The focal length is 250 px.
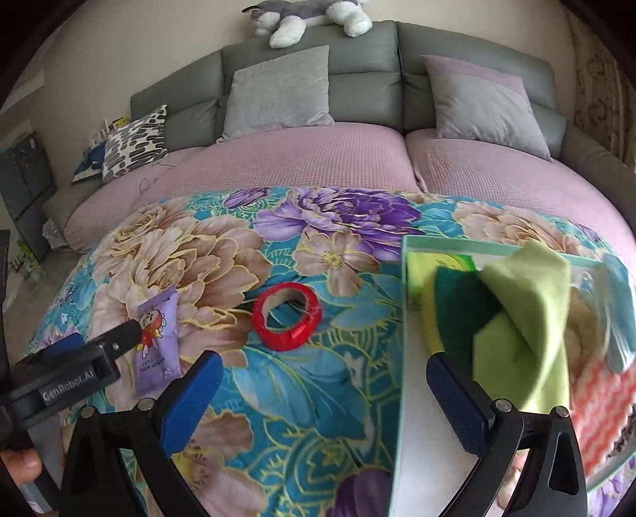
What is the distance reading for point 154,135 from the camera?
0.805 m

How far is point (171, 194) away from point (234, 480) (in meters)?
0.546

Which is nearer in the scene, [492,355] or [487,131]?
[492,355]

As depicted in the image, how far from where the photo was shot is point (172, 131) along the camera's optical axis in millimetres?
854

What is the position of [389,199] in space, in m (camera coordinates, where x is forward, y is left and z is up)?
(0.304, -0.090, 0.108)

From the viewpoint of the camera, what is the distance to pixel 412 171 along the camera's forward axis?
1.492 ft

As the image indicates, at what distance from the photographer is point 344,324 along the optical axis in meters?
0.188

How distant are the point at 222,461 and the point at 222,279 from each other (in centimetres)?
16.9

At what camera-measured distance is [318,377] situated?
0.523 ft

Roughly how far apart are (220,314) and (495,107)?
0.846 metres

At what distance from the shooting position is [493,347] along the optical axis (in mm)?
111

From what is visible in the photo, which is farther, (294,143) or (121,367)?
(294,143)

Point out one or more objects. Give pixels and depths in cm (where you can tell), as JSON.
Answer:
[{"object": "pink zigzag cloth", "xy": [600, 402]}, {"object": "plush dog", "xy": [310, 15]}, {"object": "red tape roll", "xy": [286, 317], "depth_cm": 19.6}, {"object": "light green cloth", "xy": [533, 318]}, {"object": "mint tray", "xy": [402, 358]}, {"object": "dark green cloth", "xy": [461, 306], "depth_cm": 12.9}]

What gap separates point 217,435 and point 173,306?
0.401 ft

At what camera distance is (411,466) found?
10.9 centimetres

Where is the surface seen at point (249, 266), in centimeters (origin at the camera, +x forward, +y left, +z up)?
(24.3, 7.4, 1.5)

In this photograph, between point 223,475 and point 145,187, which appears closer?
point 223,475

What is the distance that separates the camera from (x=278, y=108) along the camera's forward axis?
63.2cm
